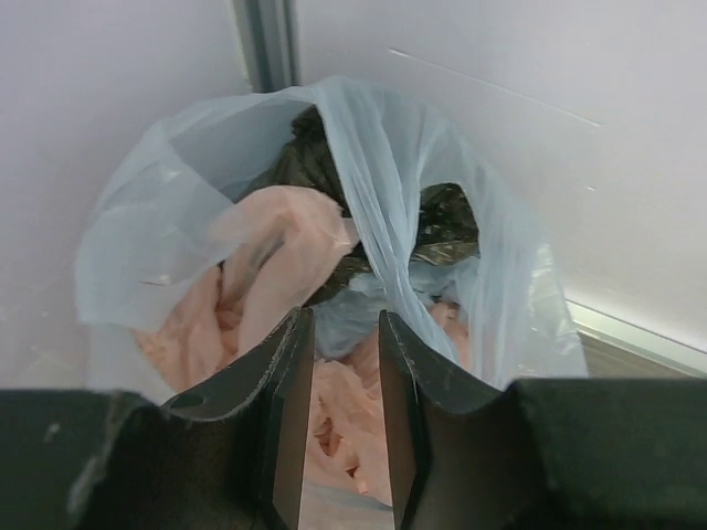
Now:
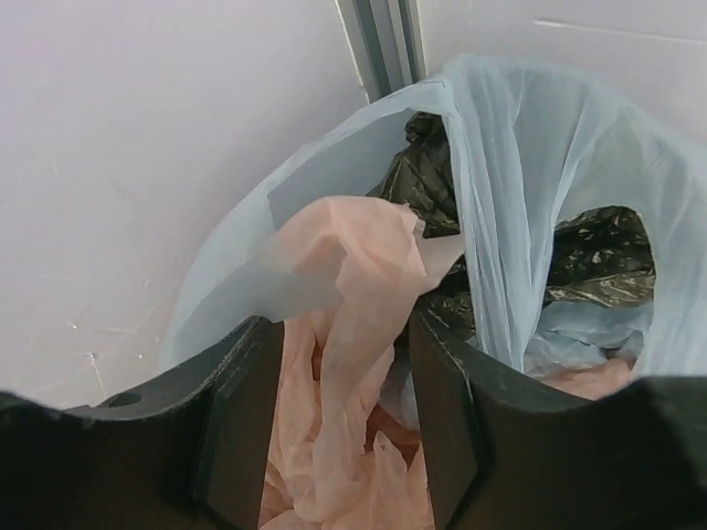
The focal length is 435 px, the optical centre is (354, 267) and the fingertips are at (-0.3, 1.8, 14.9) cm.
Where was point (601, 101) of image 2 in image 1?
[434, 117]
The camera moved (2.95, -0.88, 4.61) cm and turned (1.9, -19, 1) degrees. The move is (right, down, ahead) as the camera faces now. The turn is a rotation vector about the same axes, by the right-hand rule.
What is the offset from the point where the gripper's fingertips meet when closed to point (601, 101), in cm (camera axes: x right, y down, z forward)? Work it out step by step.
Match in image 1: (434, 117)
Lens distortion: too large to triangulate
Depth ≈ 16.1 cm
Right of the camera ≈ 9.3 cm
Down from the camera ≈ -6.2 cm
Offset = (right, down, depth) − fingertips = (9.3, -6.2, 16.1) − (-0.3, 1.8, 14.9) = (9.6, -8.0, 1.2) cm
If I closed now, would that point be between the fingertips? no
